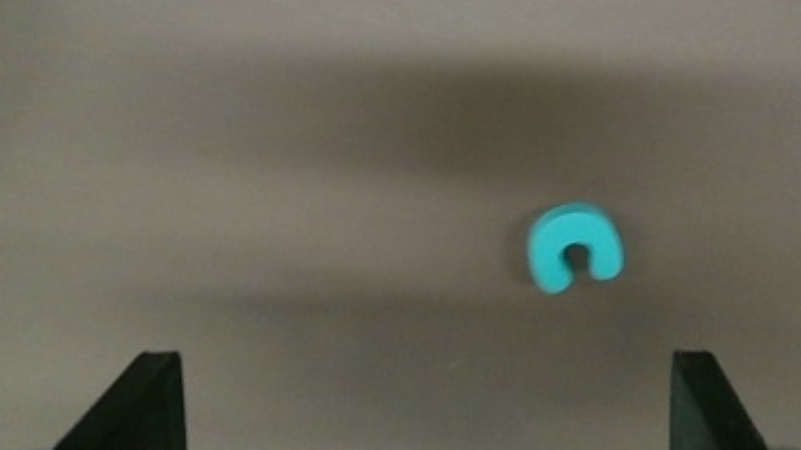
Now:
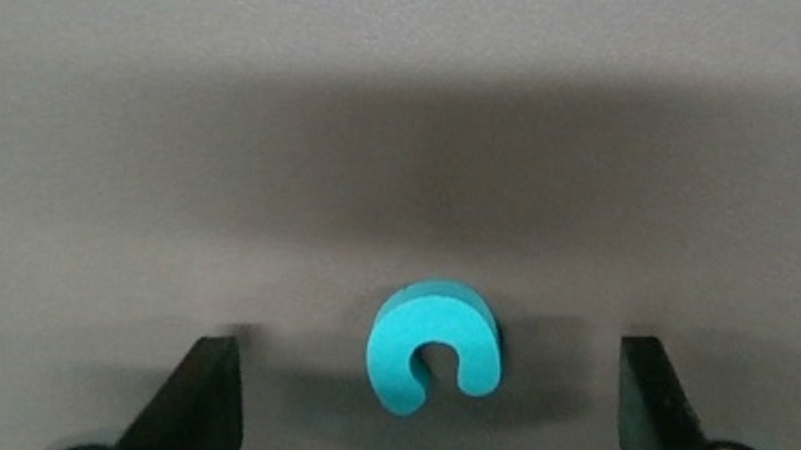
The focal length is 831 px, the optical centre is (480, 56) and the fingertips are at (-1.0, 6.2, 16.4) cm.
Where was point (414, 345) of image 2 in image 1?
[562, 246]
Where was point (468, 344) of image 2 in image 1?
[599, 245]
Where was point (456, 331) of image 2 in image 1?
[590, 237]
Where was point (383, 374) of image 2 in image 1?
[540, 266]
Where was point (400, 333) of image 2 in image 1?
[552, 238]
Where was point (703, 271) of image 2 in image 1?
[755, 196]
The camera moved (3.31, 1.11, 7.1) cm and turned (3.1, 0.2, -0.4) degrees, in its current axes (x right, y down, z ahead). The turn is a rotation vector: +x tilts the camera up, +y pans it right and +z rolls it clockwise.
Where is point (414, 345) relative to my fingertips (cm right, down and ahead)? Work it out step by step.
Match in image 1: (562, 246)
Lens distortion: small
Corrected for the turn = (562, 246) rotated by (-3.1, -0.2, 0.4) degrees = (559, 294)
Shift in x = 559 − 414 = 145 px
Pixels from centre = 559 − 480 = 79 px
Depth = (focal length × move right − pixels from centre × move ahead) ÷ shift = (831 × 3.31 − 79 × 7.1) ÷ 145 = (2750.61 − 560.9) ÷ 145 = 2189.71 ÷ 145 = 15.1 cm
Right of the camera = (x − centre x) × depth ÷ focal length = (414 − 480) × 15.1 ÷ 831 = -1.2 cm
Down from the camera = (y − centre y) × depth ÷ focal length = (345 − 56) × 15.1 ÷ 831 = 5.3 cm
From the fingertips = (right, down, depth) − fingertips = (-1.2, 5.3, 15.1) − (-1.0, 6.2, 16.4) = (-0.2, -0.9, -1.3) cm
Between the fingers? maybe
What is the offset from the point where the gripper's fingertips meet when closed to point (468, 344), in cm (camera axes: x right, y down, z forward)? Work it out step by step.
Match in image 1: (599, 245)
Lens distortion: small
Corrected for the turn = (599, 245) rotated by (-3.1, -0.2, 0.4) degrees = (596, 294)
Shift in x = 596 − 468 = 128 px
Pixels from centre = 596 − 480 = 116 px
Depth = (focal length × move right − pixels from centre × move ahead) ÷ shift = (831 × 3.31 − 116 × 7.1) ÷ 128 = (2750.61 − 823.6) ÷ 128 = 1927.01 ÷ 128 = 15.1 cm
Right of the camera = (x − centre x) × depth ÷ focal length = (468 − 480) × 15.1 ÷ 831 = -0.2 cm
Down from the camera = (y − centre y) × depth ÷ focal length = (344 − 56) × 15.1 ÷ 831 = 5.2 cm
From the fingertips = (right, down, depth) − fingertips = (-0.2, 5.2, 15.1) − (-1.0, 6.2, 16.4) = (0.8, -1.0, -1.3) cm
Between the fingers? maybe
